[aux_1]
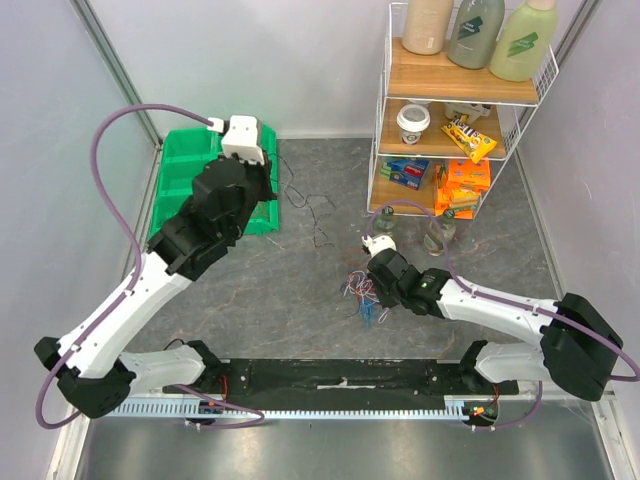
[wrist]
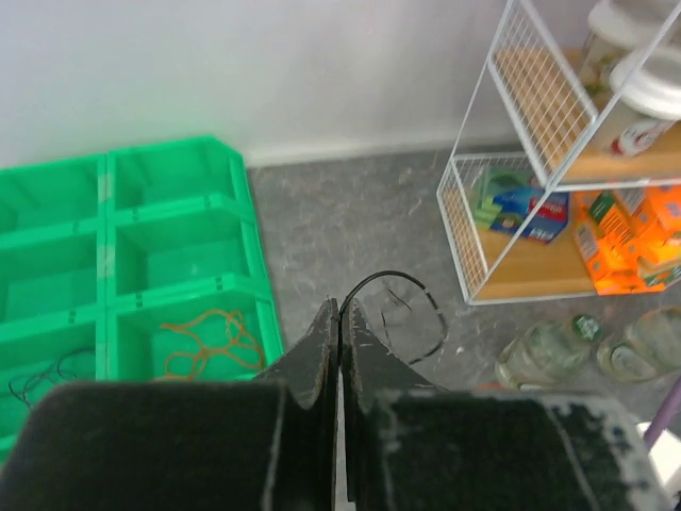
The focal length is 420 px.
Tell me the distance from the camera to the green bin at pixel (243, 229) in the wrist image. Depth: 560 mm.
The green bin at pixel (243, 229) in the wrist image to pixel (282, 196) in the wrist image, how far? About 113 mm apart.
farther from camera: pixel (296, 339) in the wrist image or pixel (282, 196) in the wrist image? My answer is pixel (282, 196) in the wrist image.
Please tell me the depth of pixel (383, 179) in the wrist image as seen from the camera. That's 680 mm.
